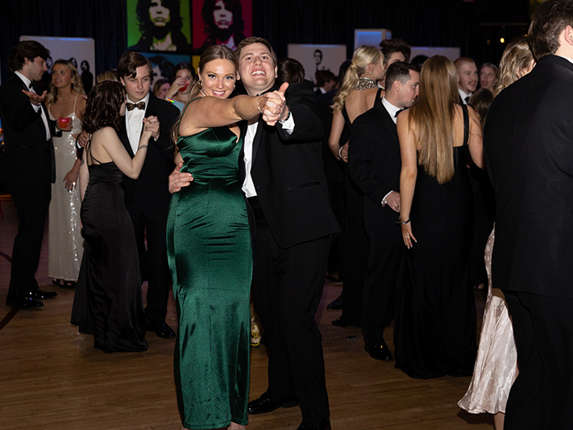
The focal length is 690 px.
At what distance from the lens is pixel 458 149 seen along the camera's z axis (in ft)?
12.2

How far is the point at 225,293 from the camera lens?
9.44 feet

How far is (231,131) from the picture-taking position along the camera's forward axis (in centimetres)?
288

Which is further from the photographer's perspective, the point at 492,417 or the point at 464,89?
the point at 464,89

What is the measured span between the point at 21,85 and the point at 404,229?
3.28 m

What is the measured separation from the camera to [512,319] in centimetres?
243

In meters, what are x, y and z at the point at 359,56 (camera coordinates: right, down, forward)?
(0.51, -1.11, 4.85)

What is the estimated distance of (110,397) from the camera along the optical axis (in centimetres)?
360

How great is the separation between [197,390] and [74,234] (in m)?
3.43

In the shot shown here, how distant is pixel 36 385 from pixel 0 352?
698 millimetres

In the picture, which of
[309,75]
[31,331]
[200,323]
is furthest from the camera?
[309,75]

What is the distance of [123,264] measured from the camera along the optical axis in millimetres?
4383

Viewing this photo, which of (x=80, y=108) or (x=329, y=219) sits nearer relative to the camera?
(x=329, y=219)

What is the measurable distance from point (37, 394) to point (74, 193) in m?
2.64

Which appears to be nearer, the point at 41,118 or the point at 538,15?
the point at 538,15

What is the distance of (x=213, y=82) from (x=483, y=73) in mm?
4871

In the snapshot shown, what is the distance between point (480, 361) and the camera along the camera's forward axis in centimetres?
299

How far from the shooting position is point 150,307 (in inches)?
187

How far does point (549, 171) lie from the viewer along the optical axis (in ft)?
6.95

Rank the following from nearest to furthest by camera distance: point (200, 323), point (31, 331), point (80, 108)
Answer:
point (200, 323) < point (31, 331) < point (80, 108)

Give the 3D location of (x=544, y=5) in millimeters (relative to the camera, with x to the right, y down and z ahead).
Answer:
(842, -684, 2256)

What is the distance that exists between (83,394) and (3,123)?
276 cm

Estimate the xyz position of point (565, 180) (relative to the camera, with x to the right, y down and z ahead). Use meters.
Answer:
(0.85, -0.11, 2.10)
